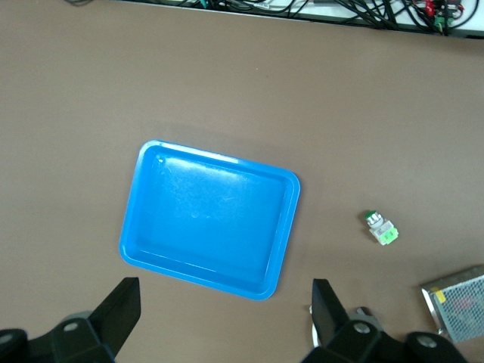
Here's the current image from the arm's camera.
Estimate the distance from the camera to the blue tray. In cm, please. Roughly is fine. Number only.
61
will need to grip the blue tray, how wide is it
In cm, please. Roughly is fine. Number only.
33
